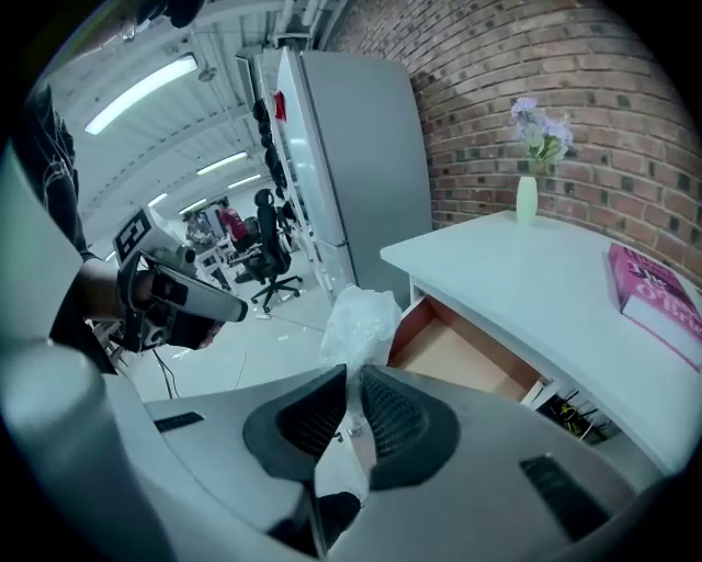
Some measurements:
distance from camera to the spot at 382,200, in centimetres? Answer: 70.0
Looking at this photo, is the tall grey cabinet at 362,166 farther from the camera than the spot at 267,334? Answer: no
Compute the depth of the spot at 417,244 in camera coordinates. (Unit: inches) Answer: 13.6
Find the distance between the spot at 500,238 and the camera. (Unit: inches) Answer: 11.8
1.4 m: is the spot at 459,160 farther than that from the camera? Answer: no
